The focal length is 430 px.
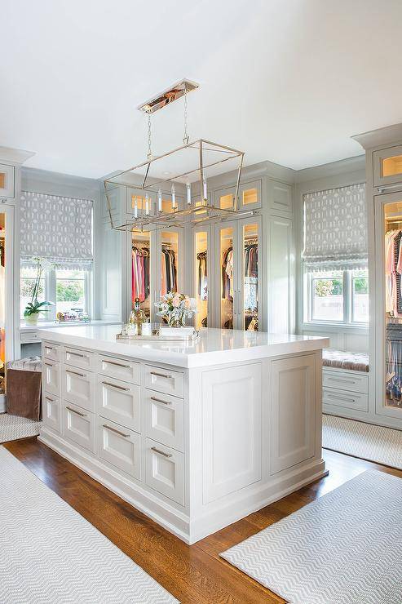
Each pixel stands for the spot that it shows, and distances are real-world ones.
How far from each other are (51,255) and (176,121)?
253 cm

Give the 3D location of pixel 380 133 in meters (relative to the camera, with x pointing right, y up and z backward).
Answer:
(1.70, 1.60, -4.05)

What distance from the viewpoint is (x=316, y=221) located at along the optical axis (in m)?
5.30

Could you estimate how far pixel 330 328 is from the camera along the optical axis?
5234 millimetres

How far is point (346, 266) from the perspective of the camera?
511cm

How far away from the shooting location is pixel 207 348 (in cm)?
236

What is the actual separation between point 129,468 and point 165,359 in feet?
2.76

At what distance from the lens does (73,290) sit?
18.9ft

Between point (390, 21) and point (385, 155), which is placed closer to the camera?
point (390, 21)

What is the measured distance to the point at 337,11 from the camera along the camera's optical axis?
7.77 ft

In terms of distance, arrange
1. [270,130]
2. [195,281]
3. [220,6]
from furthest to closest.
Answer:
[195,281], [270,130], [220,6]

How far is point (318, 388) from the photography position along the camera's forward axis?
2.91 meters

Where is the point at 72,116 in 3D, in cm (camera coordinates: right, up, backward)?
(-112, 162, -374)

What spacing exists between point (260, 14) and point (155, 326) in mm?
2508

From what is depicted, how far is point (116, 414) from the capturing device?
9.01 ft

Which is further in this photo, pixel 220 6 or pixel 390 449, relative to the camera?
pixel 390 449

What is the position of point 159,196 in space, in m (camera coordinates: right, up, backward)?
(-0.30, 0.75, -3.04)

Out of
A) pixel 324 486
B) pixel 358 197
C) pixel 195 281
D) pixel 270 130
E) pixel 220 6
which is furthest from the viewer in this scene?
pixel 195 281

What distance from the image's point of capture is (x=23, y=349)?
16.8ft

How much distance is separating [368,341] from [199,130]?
295cm

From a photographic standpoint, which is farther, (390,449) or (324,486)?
(390,449)

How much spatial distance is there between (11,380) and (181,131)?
3.04m

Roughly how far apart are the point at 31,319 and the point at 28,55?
297 centimetres
